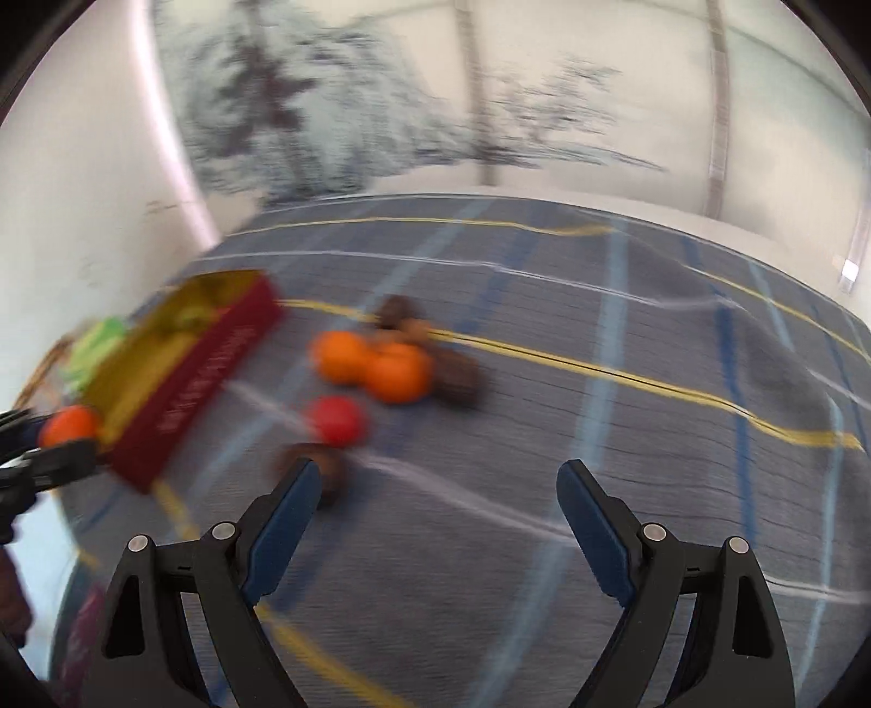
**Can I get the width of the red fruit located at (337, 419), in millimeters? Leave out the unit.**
34

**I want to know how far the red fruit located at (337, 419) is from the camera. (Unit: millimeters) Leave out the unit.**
179

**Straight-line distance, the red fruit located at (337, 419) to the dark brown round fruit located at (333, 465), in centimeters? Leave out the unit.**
2.7

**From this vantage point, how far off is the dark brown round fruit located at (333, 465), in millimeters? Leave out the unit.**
166

